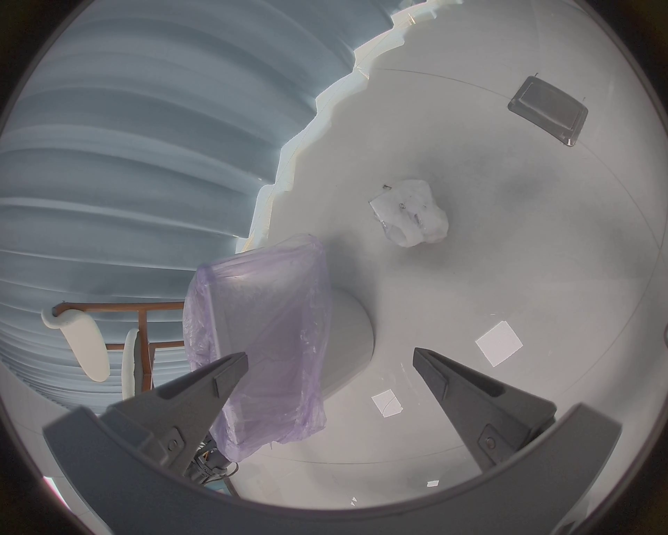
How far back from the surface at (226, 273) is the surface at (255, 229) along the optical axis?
0.479 meters
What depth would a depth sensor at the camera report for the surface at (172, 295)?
0.594 meters
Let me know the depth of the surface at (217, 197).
0.501 meters
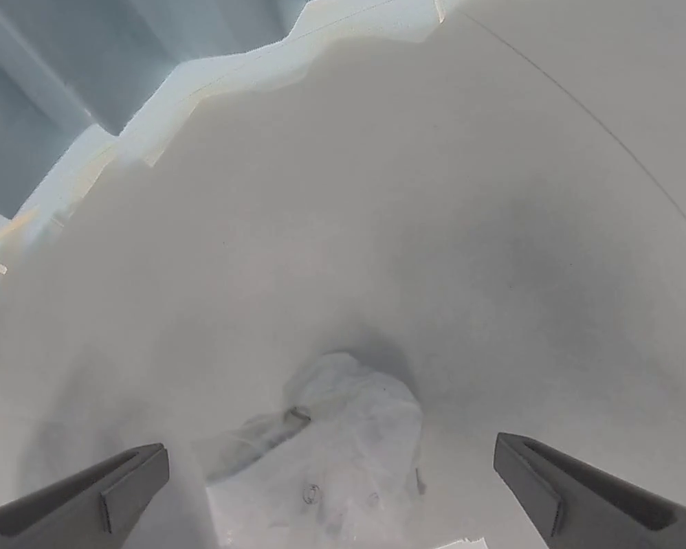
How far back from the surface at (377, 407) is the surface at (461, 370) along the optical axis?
0.034 meters
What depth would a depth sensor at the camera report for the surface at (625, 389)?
0.163 meters
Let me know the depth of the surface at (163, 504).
0.208 meters
